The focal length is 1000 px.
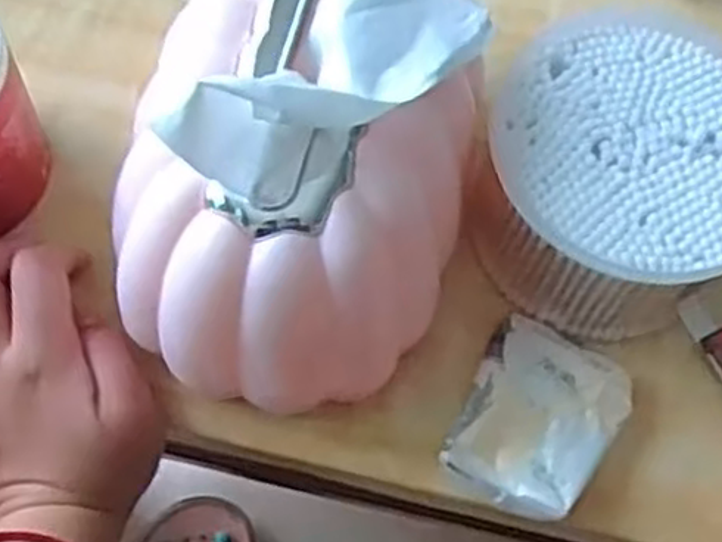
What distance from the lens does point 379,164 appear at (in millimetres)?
345

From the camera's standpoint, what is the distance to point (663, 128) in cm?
40.0

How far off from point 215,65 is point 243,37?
15 millimetres

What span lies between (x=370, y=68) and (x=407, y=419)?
157 mm

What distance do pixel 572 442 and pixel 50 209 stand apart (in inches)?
9.75

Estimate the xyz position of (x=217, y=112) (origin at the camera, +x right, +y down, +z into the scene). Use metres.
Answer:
(-0.046, -0.050, 0.316)

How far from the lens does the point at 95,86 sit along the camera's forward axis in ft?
1.56

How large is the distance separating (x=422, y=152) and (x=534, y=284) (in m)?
0.11

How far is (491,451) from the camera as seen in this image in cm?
40.0

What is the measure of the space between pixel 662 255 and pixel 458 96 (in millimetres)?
100

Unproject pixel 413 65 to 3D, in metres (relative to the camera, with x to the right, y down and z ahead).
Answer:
(0.018, -0.071, 0.346)

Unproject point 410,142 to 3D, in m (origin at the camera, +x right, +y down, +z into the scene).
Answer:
(0.018, -0.046, 0.357)

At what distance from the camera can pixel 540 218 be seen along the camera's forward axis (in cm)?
37.8

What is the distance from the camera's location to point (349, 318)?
35.1cm

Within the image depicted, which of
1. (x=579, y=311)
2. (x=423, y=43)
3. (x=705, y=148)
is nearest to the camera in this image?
(x=423, y=43)

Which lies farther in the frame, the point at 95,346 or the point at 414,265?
the point at 95,346

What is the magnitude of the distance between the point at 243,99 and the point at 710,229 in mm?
187

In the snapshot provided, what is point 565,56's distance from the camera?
40.9 cm

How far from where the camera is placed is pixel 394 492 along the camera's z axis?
42.4 centimetres

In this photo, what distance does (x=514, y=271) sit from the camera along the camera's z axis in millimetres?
440

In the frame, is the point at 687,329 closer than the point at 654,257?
No

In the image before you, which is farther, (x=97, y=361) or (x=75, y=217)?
(x=75, y=217)

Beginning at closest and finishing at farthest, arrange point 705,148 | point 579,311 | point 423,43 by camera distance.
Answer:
point 423,43, point 705,148, point 579,311
